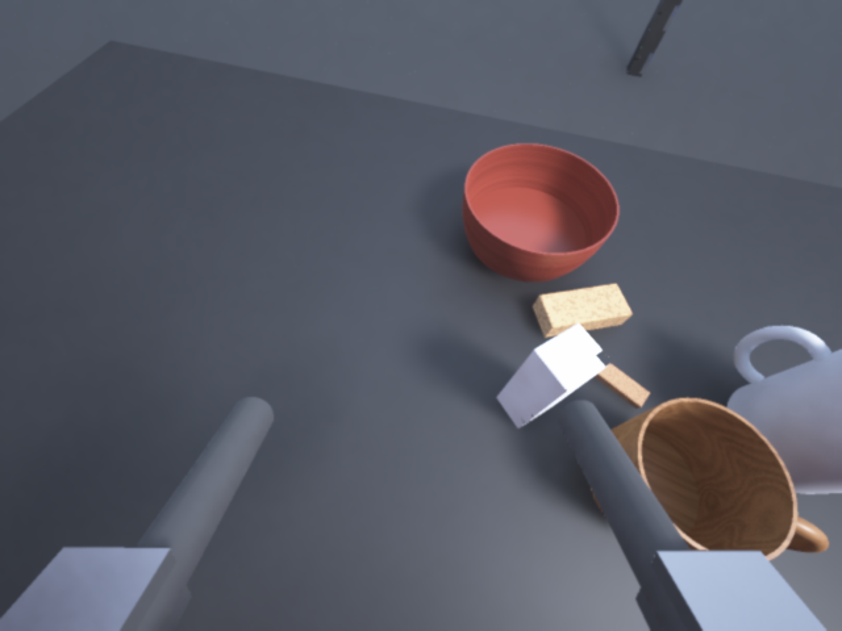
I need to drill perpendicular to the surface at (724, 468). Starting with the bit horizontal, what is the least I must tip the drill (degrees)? 2
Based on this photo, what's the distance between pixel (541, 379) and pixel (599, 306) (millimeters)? 141
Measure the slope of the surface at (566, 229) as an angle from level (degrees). 0
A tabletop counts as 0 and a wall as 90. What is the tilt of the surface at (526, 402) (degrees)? 90
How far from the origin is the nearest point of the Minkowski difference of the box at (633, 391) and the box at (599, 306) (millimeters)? 21
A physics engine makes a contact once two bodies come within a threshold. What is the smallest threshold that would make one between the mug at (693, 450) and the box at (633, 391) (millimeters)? 15
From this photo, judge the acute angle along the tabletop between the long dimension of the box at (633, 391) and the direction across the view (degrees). 44
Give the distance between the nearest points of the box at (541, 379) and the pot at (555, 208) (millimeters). 89
